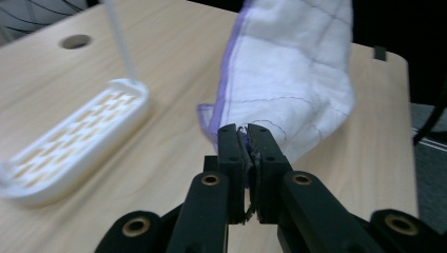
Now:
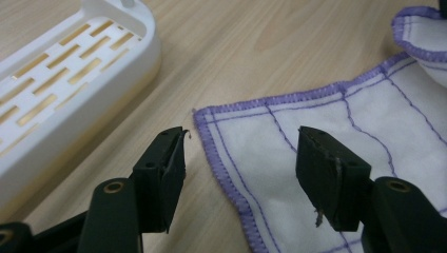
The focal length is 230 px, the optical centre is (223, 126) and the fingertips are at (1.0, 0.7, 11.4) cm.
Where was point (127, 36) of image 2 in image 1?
[132, 98]
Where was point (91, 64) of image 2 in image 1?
[114, 113]
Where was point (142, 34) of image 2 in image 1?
[141, 96]
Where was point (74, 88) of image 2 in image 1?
[107, 123]
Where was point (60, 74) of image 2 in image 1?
[99, 118]
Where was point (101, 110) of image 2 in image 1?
[121, 132]
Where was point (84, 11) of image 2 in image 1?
[110, 88]
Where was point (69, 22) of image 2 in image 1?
[101, 94]
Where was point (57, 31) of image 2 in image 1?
[95, 99]
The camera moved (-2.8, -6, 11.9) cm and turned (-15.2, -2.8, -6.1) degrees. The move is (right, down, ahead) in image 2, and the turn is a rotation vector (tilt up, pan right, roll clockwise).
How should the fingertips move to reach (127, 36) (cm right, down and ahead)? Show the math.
Match in image 1: (132, 98)
Lens distortion: small, but there's too little parallax to triangulate reliably
Depth ~ 14.3 cm
Right of the camera ~ -6.1 cm
Down from the camera ~ -5.7 cm
From the fingertips = (right, down, depth) - fingertips = (-6.1, -5.7, 14.3) - (1.0, 0.7, 11.4) = (-7.1, -6.4, 2.9) cm
Would closing now pinch that exact spot? no
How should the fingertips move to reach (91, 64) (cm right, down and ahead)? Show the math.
Match in image 1: (114, 113)
Lens distortion: small
Corrected for the turn = (114, 113) rotated by (15.2, 2.8, 6.1) degrees = (127, 39)
Shift in x = 127 - 91 = 36 px
Pixels from centre = 127 - 223 = -96 px
Depth = (focal length * move right - pixels from centre * move ahead) / shift = (230 * (-2.8) - (-96) * 11.9) / 36 = (-644 - (-1142.4)) / 36 = 498.4 / 36 = 13.8 cm
Right of the camera = (x - centre x) * depth / focal length = (91 - 223) * 13.8 / 230 = -7.9 cm
Down from the camera = (y - centre y) * depth / focal length = (64 - 126) * 13.8 / 230 = -3.7 cm
From the fingertips = (right, down, depth) - fingertips = (-7.9, -3.7, 13.8) - (1.0, 0.7, 11.4) = (-8.9, -4.4, 2.4) cm
Would closing now pinch that exact spot? no
